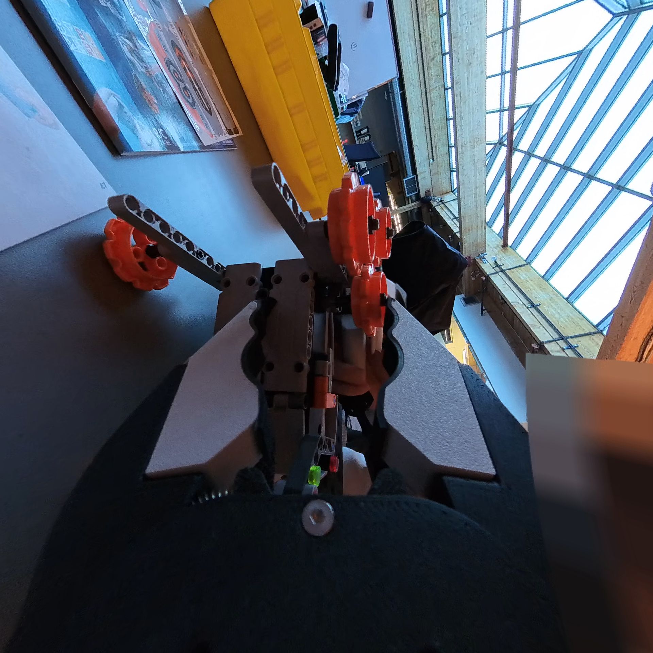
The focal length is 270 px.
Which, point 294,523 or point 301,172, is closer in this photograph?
point 294,523

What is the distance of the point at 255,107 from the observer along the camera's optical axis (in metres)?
0.394

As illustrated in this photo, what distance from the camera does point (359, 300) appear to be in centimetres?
13.6

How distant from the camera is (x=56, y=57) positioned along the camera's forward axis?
0.447 feet

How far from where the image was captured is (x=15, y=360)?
94mm

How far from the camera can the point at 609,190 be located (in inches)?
189.69

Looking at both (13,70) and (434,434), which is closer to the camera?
(434,434)

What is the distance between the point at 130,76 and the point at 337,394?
257mm

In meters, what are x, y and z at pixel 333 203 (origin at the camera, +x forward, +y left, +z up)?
(0.112, -0.003, 0.050)

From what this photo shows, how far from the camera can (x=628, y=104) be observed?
4413 millimetres

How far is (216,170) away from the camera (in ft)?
0.848

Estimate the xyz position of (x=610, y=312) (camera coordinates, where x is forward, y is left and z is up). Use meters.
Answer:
(4.775, -4.953, 0.240)

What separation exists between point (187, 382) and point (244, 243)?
22.0cm

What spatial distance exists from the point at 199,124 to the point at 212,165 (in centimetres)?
3.3

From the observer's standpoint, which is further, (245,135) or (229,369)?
(245,135)

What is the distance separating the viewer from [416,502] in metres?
0.052

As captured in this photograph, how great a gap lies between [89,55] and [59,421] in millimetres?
188

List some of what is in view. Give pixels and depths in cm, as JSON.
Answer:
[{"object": "yellow bin", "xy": [283, 99], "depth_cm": 38.4}, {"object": "brick-built vehicle chassis", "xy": [292, 338], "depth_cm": 14.1}, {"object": "grey table", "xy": [89, 352], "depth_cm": 11.6}]
